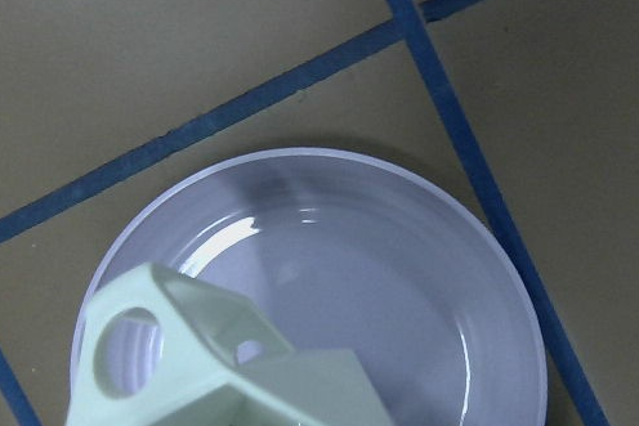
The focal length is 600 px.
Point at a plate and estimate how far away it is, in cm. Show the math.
Pixel: (357, 256)
Edge pixels: (169, 189), (543, 413)
Size in pixels = sqrt((543 - 169)**2 + (413 - 189)**2) = 436 px
Actual size ~ 19.0 cm
Distance from the camera = focal length * actual size / size in pixels = 600 * 19.0 / 436 = 26.1 cm
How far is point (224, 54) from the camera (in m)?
0.266
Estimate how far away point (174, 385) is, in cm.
17.0
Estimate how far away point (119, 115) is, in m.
0.271
